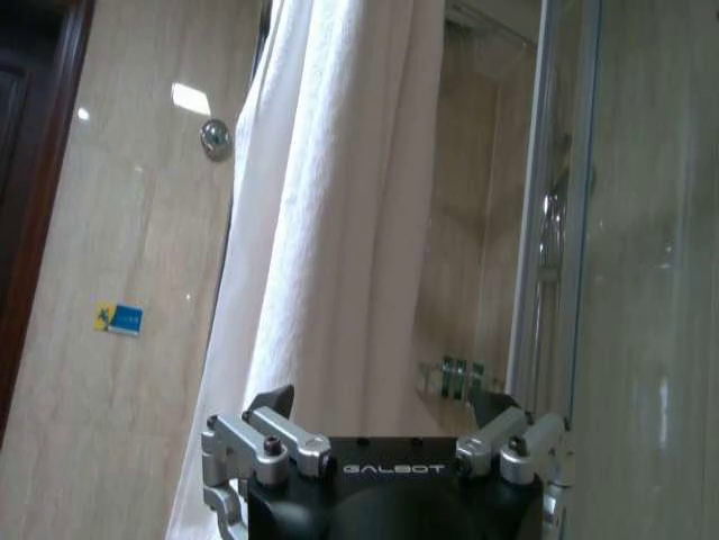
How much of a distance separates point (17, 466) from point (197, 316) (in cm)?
58.2

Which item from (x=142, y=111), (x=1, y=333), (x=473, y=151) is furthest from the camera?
(x=473, y=151)

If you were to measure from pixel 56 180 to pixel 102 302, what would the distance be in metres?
0.32

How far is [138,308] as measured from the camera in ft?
3.81

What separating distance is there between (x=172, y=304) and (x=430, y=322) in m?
0.88

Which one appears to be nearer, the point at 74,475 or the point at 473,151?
the point at 74,475

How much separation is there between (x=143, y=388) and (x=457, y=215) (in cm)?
116.2

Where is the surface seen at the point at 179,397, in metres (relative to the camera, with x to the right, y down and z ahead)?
(-0.590, 0.298, 1.164)

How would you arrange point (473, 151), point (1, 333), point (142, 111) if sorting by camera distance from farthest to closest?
point (473, 151)
point (142, 111)
point (1, 333)

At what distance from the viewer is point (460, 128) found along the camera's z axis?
4.584 ft

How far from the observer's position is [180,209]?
3.966 ft

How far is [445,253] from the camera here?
1367 mm

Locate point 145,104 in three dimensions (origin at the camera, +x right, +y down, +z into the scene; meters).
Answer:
(-0.729, -0.422, 1.218)

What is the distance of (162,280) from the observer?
118.3 centimetres

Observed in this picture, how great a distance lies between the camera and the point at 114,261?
1161 mm

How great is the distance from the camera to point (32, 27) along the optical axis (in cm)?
125.3

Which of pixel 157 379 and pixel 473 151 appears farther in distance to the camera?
pixel 473 151

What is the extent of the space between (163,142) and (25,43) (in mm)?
539

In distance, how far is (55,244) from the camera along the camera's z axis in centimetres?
113.1

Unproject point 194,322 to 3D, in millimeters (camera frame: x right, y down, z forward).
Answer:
(-551, 120, 1193)

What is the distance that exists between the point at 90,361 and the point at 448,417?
1.18 m

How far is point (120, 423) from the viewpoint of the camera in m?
1.12
